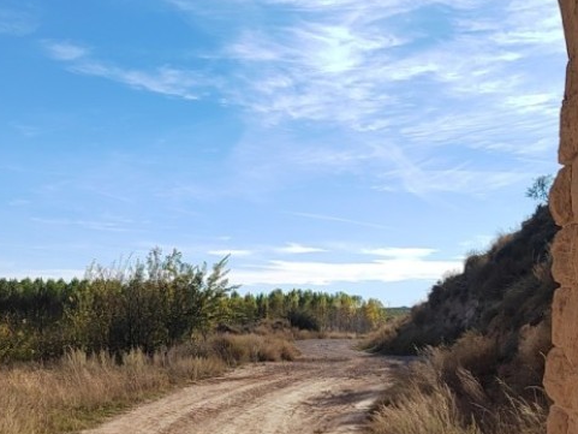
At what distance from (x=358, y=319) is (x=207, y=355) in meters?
46.1

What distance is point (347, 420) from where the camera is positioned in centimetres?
1262

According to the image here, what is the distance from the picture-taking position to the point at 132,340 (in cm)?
2342

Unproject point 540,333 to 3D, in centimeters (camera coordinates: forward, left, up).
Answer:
(1133, -351, -164)

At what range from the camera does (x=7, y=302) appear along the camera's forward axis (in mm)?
35489

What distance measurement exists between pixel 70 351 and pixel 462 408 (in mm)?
12505

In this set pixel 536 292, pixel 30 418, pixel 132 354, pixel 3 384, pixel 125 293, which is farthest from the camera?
pixel 125 293

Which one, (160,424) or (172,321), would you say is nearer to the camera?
(160,424)

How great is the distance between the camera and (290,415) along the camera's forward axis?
13.1m

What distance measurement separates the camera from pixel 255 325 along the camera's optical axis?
157 ft

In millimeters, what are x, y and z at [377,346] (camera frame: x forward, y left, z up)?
(35487, -3941, -5819)

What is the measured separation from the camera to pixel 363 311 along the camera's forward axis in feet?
235

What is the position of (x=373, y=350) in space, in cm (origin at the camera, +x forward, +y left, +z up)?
(3502, -368, -591)

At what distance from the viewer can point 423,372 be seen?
13.7 meters

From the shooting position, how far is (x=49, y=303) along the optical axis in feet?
116

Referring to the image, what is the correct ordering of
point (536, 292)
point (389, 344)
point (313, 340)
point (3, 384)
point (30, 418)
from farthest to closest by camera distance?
point (313, 340)
point (389, 344)
point (536, 292)
point (3, 384)
point (30, 418)

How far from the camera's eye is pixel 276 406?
14083mm

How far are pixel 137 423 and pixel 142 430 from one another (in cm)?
67

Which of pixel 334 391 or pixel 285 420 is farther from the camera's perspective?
pixel 334 391

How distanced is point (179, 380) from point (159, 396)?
2.63m

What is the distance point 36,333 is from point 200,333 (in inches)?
209

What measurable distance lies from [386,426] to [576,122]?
18.4 ft

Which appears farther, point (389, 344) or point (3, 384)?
point (389, 344)
